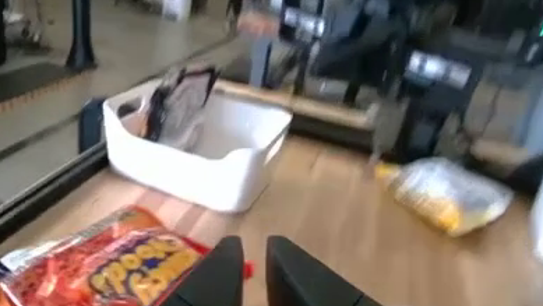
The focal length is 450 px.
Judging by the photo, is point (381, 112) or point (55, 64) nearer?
point (381, 112)

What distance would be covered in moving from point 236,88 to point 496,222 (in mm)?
502

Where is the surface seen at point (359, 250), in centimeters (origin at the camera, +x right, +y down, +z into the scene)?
(8.9, 10.1, 47.5)

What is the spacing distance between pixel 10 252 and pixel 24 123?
8.439 feet

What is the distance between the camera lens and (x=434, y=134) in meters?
0.670

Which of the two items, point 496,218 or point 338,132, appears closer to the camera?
point 496,218

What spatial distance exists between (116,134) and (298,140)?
0.996ft

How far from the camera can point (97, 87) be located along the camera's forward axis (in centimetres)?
329.9

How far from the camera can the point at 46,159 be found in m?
2.240

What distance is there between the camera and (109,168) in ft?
1.737

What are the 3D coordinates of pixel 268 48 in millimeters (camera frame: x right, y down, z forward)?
(-18, -405, 1800)

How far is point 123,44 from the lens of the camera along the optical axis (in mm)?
4302

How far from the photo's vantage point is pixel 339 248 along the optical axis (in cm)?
47.4

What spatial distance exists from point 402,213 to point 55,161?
6.928 feet

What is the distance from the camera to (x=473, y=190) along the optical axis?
562 mm

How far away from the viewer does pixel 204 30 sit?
521.2cm

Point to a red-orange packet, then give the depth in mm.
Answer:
[101, 275], 276 mm
